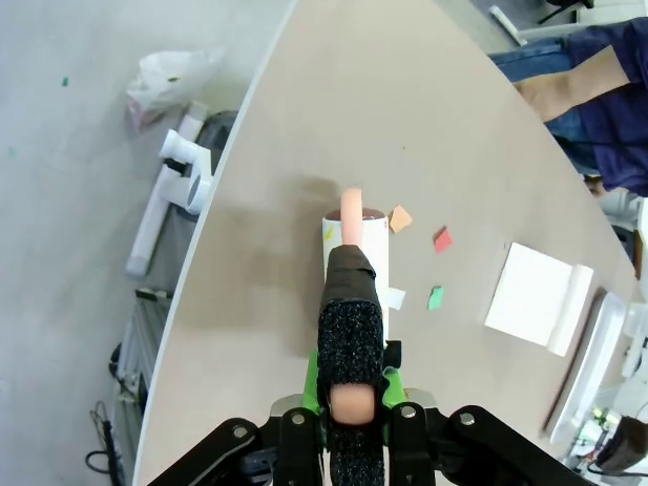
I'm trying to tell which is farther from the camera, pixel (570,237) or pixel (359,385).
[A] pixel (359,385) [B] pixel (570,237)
B
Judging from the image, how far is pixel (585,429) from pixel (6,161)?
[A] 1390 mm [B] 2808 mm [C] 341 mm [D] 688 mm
B
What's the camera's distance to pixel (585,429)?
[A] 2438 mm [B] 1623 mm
B
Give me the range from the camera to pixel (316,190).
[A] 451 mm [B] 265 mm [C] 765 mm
B
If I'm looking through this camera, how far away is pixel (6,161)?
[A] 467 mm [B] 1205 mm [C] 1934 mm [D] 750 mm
D
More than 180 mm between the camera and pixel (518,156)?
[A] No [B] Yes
B
